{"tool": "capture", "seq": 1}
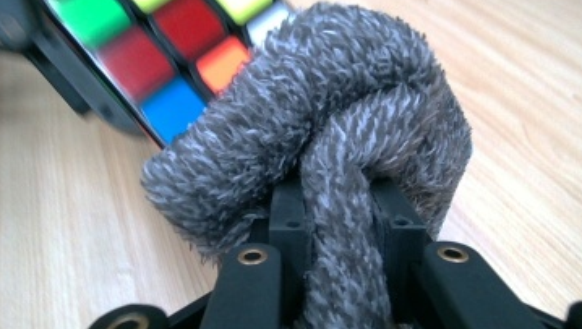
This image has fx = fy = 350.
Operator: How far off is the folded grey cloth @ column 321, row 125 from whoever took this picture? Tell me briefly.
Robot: About 0.088 metres from the camera.
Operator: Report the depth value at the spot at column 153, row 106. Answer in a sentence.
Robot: The camera is 0.117 metres from the spot at column 153, row 106.
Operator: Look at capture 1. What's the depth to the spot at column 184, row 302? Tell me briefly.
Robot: Roughly 0.174 metres.
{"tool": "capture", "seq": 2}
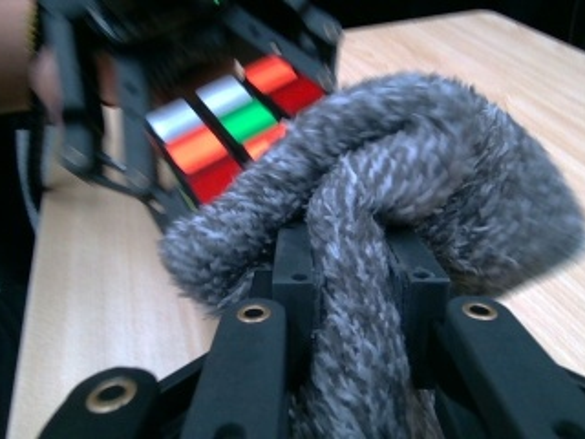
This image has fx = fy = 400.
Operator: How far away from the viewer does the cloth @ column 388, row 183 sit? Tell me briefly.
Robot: 0.084 metres, roughly.
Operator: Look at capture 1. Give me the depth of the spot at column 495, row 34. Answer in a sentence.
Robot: The depth is 0.324 metres.
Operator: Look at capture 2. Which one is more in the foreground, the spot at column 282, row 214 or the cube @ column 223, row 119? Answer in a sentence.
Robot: That would be the spot at column 282, row 214.
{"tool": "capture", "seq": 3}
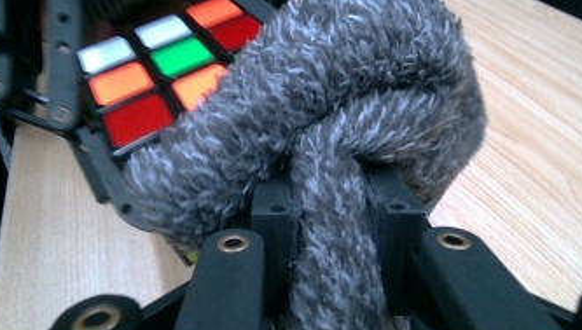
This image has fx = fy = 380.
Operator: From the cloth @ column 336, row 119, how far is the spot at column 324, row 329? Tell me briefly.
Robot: Around 0.043 metres.
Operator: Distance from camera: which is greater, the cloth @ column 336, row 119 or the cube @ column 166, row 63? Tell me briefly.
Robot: The cube.
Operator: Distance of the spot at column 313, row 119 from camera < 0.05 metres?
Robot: no
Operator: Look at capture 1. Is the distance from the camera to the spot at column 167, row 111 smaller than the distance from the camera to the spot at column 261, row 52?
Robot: no
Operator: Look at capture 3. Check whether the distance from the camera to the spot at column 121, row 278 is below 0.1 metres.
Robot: no
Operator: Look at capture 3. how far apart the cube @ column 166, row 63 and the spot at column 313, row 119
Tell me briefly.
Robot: Around 0.062 metres.
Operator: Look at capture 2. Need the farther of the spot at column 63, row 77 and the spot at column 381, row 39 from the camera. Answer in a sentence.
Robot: It's the spot at column 381, row 39.
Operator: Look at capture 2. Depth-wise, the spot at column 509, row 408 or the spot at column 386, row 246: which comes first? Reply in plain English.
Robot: The spot at column 509, row 408, by the look of it.
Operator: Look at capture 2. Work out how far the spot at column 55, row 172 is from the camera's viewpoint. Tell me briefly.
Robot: About 0.328 metres from the camera.
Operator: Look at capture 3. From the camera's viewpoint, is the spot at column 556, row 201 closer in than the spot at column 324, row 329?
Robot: no
